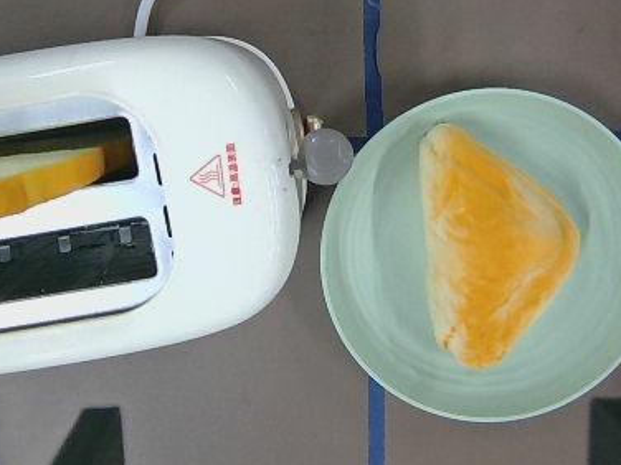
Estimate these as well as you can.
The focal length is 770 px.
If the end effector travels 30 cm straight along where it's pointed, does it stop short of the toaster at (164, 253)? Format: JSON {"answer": false}
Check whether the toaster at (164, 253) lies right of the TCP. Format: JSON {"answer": false}
